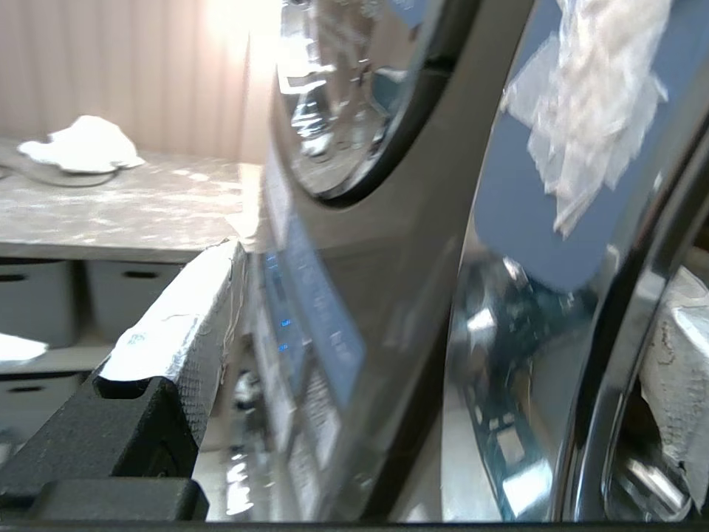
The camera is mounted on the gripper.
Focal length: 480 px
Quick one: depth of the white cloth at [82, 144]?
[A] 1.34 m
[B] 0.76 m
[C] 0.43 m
[A]
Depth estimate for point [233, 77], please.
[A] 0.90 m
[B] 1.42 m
[B]
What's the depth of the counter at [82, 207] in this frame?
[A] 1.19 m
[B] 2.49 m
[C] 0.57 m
[A]
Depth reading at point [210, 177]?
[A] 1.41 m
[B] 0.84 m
[A]
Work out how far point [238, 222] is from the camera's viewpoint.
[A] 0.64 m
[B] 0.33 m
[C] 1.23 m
[C]
